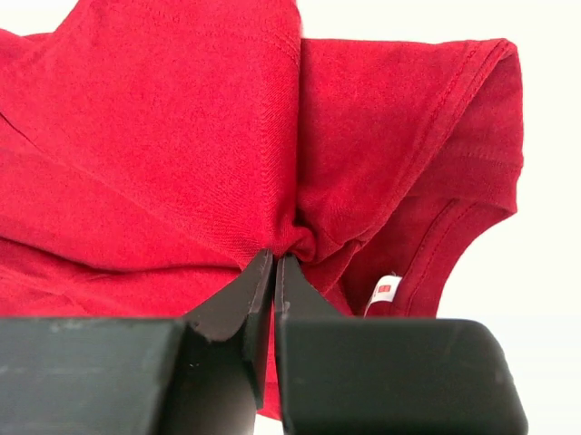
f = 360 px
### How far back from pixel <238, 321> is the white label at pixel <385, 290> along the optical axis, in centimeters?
by 13.9 centimeters

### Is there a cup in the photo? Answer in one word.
No

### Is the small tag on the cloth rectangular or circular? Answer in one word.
Rectangular

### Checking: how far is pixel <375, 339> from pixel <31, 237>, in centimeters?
It comes to 31.3 centimeters.

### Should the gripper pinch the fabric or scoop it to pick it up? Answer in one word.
Pinch

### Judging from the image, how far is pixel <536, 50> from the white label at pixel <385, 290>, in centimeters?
It's about 14.1 centimeters.

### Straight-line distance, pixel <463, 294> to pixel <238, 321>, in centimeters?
Best guess: 16.7 centimeters.

